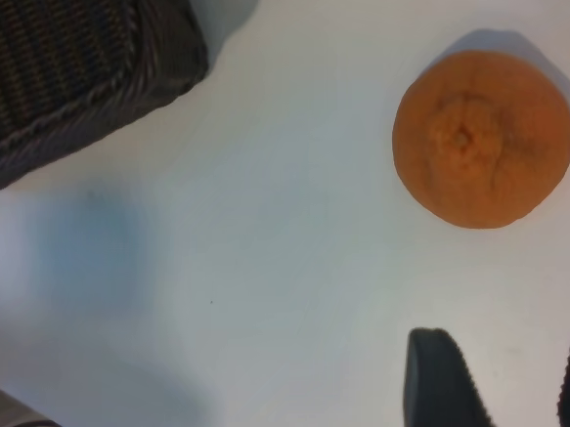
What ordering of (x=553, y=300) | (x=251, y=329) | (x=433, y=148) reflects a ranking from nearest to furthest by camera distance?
(x=433, y=148) → (x=553, y=300) → (x=251, y=329)

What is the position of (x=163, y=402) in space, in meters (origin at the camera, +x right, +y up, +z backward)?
(-0.102, -0.159, -0.430)

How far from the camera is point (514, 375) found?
318 mm

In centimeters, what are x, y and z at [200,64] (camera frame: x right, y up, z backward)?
(-6.1, 10.9, -36.8)

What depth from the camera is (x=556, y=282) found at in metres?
0.302

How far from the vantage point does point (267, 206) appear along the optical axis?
1.214ft

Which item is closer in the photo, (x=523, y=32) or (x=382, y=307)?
(x=523, y=32)

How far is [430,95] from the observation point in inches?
10.74

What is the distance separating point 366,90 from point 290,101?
0.054 m

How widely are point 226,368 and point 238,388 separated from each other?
18 millimetres

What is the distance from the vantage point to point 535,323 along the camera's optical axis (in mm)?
309

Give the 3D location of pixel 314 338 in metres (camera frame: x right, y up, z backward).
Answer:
(0.022, -0.092, -0.369)

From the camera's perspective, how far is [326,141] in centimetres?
34.7

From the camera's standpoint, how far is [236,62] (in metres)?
0.367

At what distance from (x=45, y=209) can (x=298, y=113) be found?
25.7cm

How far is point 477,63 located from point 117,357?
367 millimetres

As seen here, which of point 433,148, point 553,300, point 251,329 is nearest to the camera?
point 433,148

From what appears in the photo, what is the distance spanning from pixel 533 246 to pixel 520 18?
136 mm

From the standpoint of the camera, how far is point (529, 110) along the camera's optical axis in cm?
26.2

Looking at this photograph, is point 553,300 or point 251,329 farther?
point 251,329

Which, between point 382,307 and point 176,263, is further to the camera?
point 176,263

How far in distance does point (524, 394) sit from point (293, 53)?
0.269m

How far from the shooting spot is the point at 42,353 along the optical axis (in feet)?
1.564
